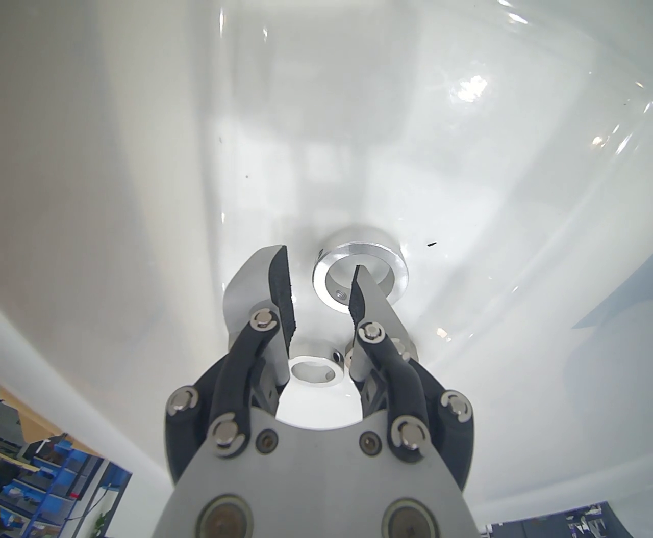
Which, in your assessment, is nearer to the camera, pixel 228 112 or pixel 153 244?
pixel 228 112

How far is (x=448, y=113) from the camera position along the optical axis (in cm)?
9.2

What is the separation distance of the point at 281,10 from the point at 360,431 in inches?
5.27

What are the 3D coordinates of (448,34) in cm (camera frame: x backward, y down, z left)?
(-7.7, -8.2, -4.5)

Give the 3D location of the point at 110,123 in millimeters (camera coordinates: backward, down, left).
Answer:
(-104, -68, 95)

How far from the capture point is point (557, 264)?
130 mm

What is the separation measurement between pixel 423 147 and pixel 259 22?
0.254ft

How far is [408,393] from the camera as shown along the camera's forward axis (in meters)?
0.069

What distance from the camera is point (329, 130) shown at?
101 mm

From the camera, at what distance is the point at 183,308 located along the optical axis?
7.39 inches

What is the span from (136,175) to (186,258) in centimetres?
5.3

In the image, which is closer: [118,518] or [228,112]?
[228,112]

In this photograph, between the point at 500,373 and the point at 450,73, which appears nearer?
the point at 450,73

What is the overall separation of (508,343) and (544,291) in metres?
0.054

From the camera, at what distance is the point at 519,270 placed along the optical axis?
0.442 feet

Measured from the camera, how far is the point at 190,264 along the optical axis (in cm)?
15.7

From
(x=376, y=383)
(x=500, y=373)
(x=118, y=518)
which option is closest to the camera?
(x=376, y=383)

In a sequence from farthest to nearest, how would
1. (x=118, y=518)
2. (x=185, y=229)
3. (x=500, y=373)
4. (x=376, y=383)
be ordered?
1. (x=118, y=518)
2. (x=500, y=373)
3. (x=185, y=229)
4. (x=376, y=383)

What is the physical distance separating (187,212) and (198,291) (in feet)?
0.206

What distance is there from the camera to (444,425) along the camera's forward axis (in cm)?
6.6

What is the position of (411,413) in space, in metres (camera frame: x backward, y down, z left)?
(-0.064, 0.038, -0.025)

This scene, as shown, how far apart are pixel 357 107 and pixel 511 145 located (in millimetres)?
66

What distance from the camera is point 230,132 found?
10.5 centimetres
